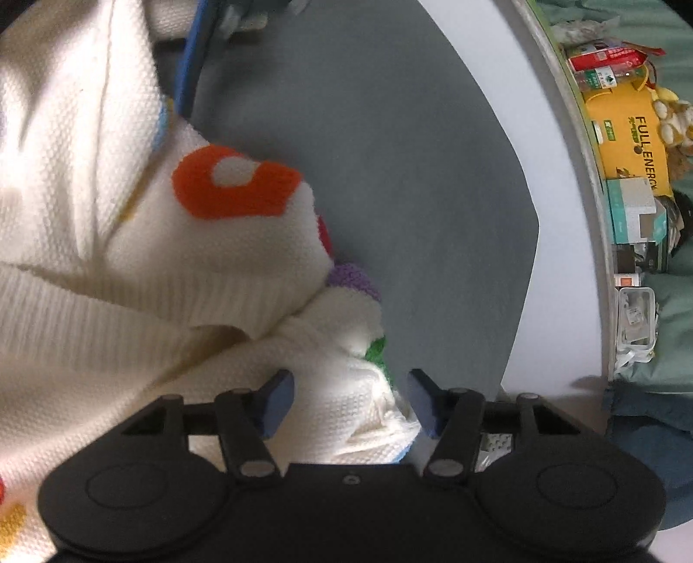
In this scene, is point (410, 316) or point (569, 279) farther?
point (569, 279)

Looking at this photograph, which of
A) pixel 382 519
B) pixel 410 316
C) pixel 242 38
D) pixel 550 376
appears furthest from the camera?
pixel 550 376

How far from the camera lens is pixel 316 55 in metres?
0.232

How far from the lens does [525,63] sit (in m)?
0.325

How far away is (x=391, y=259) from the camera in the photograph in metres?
0.278

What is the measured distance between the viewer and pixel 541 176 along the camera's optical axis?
48.1 cm

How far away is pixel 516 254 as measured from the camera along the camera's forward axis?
18.25 inches

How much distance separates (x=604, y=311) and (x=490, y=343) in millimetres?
533

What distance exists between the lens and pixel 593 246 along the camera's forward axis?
1.727 ft

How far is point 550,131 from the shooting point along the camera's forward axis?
15.64 inches

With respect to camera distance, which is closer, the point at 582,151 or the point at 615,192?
the point at 582,151

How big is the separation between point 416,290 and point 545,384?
3.969 ft

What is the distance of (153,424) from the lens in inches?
2.81

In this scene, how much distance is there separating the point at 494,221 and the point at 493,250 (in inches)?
1.77

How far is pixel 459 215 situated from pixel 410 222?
0.310 feet

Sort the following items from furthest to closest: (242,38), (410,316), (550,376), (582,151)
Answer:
(550,376) > (582,151) > (410,316) > (242,38)

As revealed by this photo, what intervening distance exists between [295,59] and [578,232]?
60.4 centimetres

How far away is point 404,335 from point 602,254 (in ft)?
1.835

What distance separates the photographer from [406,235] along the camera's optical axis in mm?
291

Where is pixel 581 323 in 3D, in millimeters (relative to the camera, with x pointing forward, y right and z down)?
(740, 655, 66)

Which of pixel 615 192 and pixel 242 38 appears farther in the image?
pixel 615 192

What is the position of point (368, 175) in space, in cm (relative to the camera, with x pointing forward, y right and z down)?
(26.2, 1.5, -10.8)

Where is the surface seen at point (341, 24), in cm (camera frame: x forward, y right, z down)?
(25.3, -1.0, -29.9)
